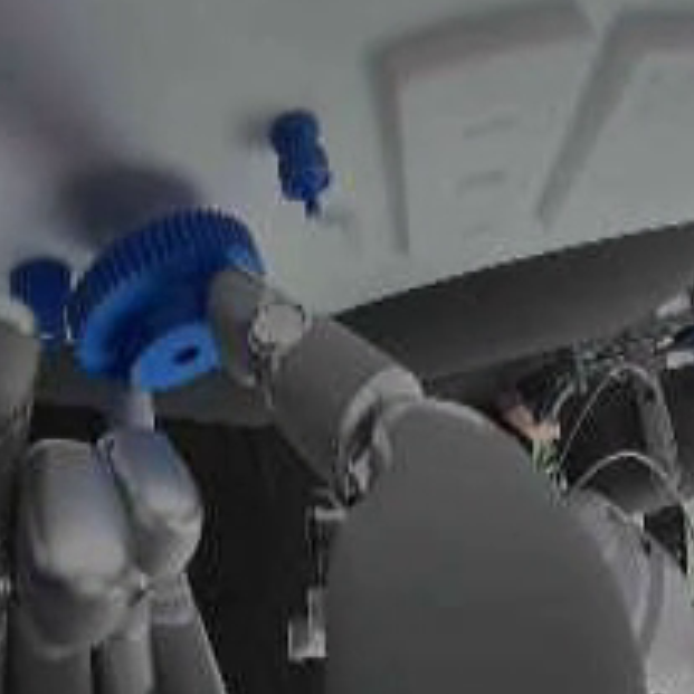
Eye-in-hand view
Estimate depth: the peg near x=303, y=162.

about 11.5 cm

how much further is the surface at x=320, y=179 than the surface at x=209, y=38 from the cam

about 3.0 cm

Answer this for the image: the surface at x=360, y=48 closer to the camera than the surface at x=253, y=212? (Y/N)

Y

